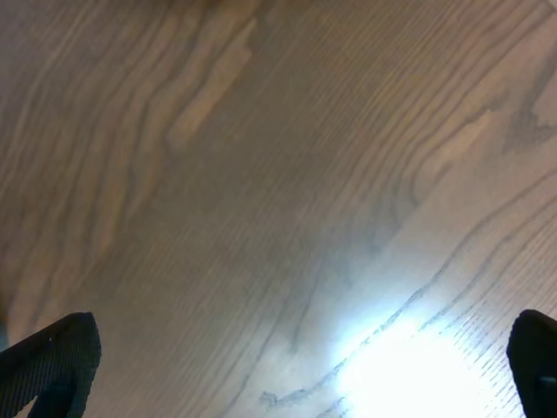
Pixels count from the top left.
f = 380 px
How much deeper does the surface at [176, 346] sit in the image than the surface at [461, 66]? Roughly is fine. ~5 cm
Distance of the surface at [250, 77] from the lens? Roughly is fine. ~30 cm
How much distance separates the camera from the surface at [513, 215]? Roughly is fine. ~30 cm
